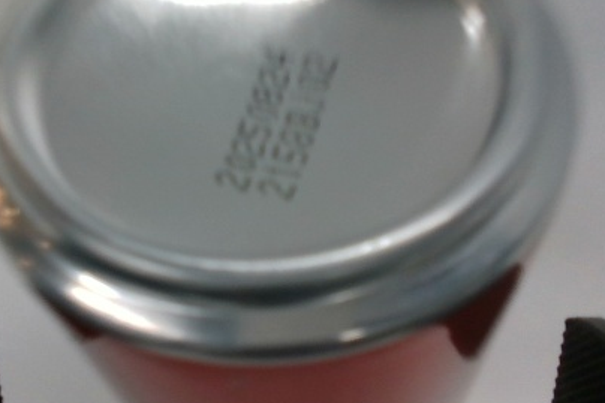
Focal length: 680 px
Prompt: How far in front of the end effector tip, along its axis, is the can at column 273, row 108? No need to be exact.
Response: Roughly 15 centimetres ahead of the tips.

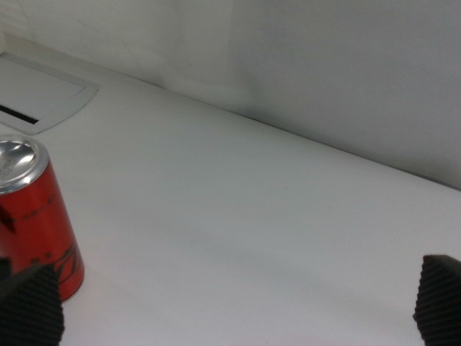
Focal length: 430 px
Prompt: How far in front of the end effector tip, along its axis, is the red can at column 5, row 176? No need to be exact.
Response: Roughly 15 centimetres ahead of the tips.

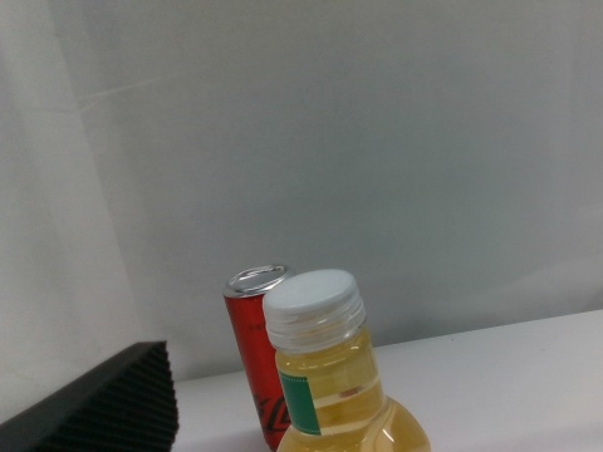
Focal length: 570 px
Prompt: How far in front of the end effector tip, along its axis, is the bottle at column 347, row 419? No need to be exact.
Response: Roughly 8 centimetres ahead of the tips.

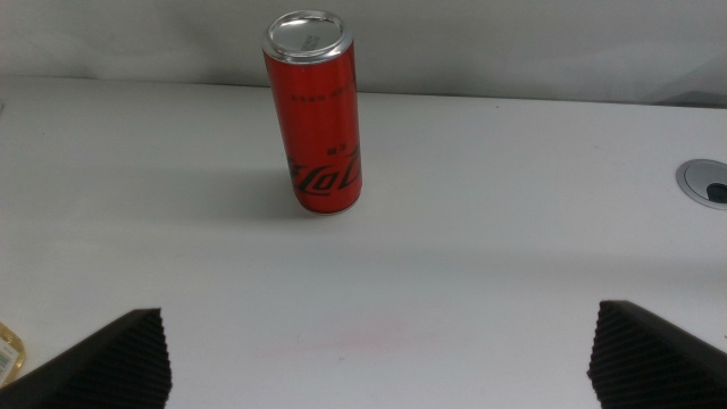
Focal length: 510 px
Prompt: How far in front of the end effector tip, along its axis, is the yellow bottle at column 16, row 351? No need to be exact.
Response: Roughly 18 centimetres ahead of the tips.

